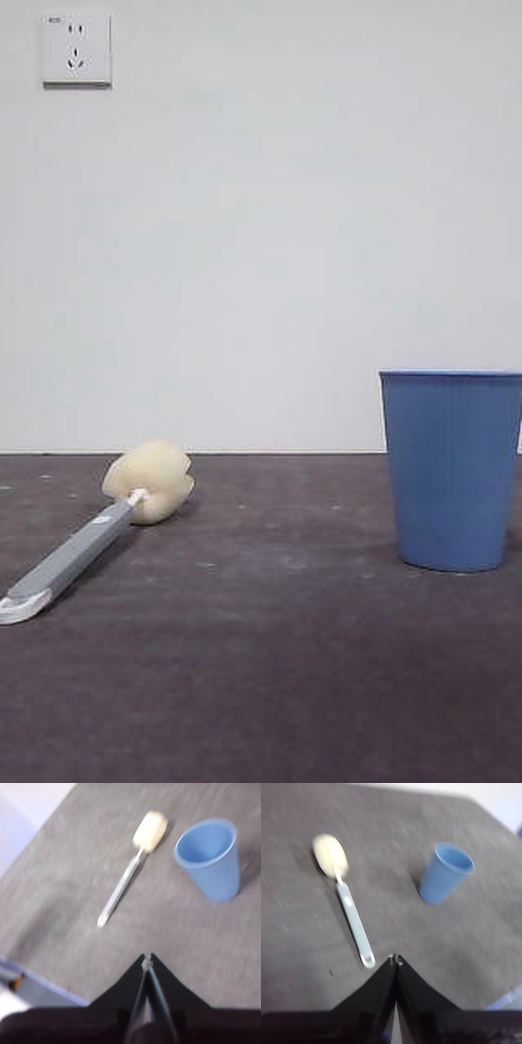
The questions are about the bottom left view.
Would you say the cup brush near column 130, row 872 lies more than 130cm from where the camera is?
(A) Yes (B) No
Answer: (B) No
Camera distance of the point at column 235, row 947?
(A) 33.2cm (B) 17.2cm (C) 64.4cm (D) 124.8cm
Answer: (A) 33.2cm
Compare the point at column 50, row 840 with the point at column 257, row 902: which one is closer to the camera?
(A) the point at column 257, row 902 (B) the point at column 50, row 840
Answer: (A) the point at column 257, row 902
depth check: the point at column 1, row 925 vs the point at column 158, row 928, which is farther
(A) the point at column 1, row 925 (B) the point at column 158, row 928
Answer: (A) the point at column 1, row 925
